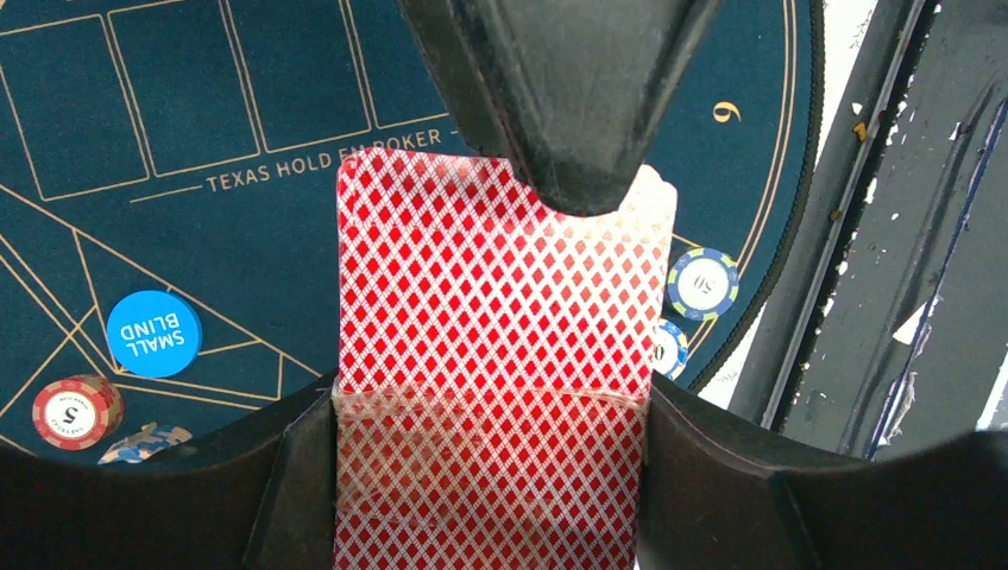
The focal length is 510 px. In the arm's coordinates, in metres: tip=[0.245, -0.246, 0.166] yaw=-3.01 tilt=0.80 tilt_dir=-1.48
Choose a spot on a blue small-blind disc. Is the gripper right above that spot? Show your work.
Blue small-blind disc: pixel (152, 325)
Where the gripper would land: (498, 354)
Offset right in the image: about -0.190 m
Offset up in the image: about -0.011 m, ignoring height (the point only appears above the landing spot because of the viewpoint)
Image right, in the arm's axes = (cos(yaw), sin(yaw)) = (cos(-3.01), sin(-3.01)) = (-0.991, -0.131)
Image up, in the arm's axes = (-sin(yaw), cos(yaw)) = (0.131, -0.991)
Move = offset right * image right + offset up * image up = -0.190 * (-0.991, -0.131) + (-0.011) * (0.131, -0.991) = (0.187, 0.036) m
Target = tip + move = (0.245, -0.246) + (0.187, 0.036) = (0.432, -0.210) m
Length of the move = sqrt(0.187^2 + 0.036^2) = 0.190 m
Lined up (within 0.02 m)? 0.190 >= 0.02, so no
